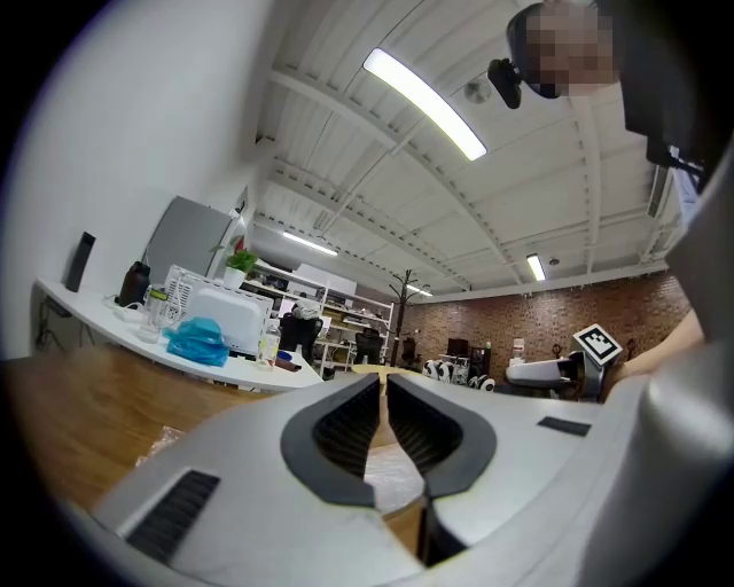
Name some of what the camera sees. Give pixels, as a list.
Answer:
- bag (396, 478)

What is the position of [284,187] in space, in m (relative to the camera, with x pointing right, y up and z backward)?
(-1.274, 1.374, -2.009)

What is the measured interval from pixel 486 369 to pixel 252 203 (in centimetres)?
519.2

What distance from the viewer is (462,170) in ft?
5.14

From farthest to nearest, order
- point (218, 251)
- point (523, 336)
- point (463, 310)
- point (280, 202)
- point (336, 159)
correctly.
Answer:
point (463, 310), point (523, 336), point (280, 202), point (336, 159), point (218, 251)

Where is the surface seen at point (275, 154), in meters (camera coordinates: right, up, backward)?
(-1.265, 1.654, -1.640)

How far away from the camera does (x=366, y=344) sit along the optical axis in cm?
258.2

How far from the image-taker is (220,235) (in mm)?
823

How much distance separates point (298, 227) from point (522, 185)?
370.0 centimetres

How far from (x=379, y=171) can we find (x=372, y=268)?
255.3cm

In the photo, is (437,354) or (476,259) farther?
(437,354)

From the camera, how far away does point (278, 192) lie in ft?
7.55

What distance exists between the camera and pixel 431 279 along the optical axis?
4.33m

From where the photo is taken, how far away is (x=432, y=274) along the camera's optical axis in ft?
13.62

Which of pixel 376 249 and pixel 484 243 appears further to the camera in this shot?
pixel 376 249

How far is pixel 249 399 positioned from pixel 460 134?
5.939ft

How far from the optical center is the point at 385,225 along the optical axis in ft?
9.23

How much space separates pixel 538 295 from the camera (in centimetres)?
293.6
